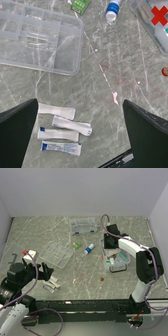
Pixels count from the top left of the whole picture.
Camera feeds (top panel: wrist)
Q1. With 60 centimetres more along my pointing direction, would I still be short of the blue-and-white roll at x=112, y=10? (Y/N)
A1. N

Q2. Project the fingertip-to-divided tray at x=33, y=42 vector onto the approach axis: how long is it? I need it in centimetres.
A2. 22.6 centimetres

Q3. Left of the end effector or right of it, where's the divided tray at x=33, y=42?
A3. left

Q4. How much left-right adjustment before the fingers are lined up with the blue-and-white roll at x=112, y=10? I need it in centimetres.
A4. right 7.5 centimetres

